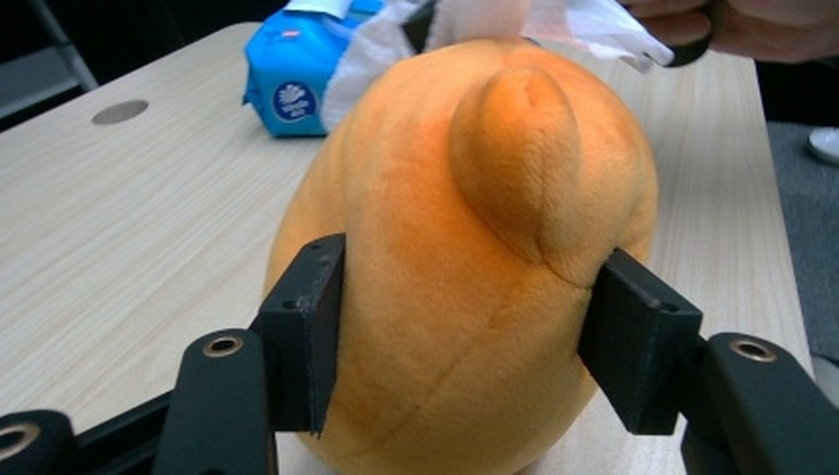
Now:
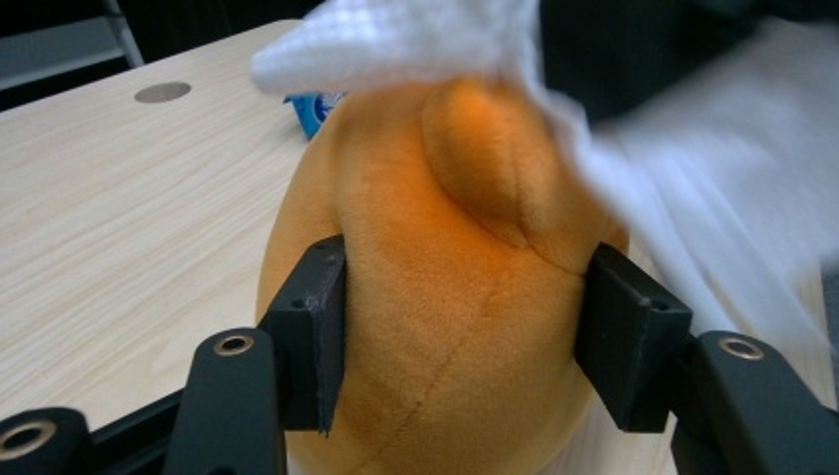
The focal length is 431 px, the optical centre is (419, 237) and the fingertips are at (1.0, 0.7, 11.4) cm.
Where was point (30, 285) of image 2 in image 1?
[12, 317]
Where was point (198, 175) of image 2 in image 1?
[167, 188]
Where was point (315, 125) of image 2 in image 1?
[280, 123]
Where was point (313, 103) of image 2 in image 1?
[272, 101]
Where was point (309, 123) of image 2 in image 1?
[272, 122]
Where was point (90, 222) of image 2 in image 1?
[63, 248]
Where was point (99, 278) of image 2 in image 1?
[81, 300]
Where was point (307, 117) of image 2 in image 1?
[268, 116]
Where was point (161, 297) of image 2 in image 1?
[145, 310]
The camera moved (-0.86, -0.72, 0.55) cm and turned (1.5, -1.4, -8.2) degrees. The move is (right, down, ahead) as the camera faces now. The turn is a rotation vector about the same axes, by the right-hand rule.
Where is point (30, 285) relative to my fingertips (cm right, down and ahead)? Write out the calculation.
Same point in image 1: (12, 317)
Lens distortion: small
With the camera's turn undone = (12, 317) rotated by (-1.5, 1.4, 8.2) degrees = (22, 270)
Parallax in y = 270 − 285 = -15 px
Pixels from centre = 270 − 237 = 33 px
Depth = (focal length × move down − pixels from centre × move ahead) ÷ parallax = (431 × (-0.72) − 33 × 0.55) ÷ (-15) = (-310.32 − 18.15) ÷ (-15) = -328.47 ÷ (-15) = 21.9 cm
Right of the camera ≈ -20.0 cm
Down from the camera ≈ 2.5 cm
Offset = (right, down, depth) − fingertips = (-20.0, 2.5, 21.9) − (1.0, 0.7, 11.4) = (-21.0, 1.8, 10.5) cm
Between the fingers? no
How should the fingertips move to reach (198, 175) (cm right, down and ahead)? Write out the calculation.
Same point in image 1: (167, 188)
Lens distortion: small
With the camera's turn undone = (167, 188) rotated by (-1.5, 1.4, 8.2) degrees = (190, 166)
Parallax in y = 166 − 175 = -9 px, too small to triangulate
Depth by eye ≈ 29.8 cm
Right of the camera ≈ -15.4 cm
Down from the camera ≈ -4.4 cm
Offset = (right, down, depth) − fingertips = (-15.4, -4.4, 29.8) − (1.0, 0.7, 11.4) = (-16.4, -5.1, 18.4) cm
Between the fingers? no
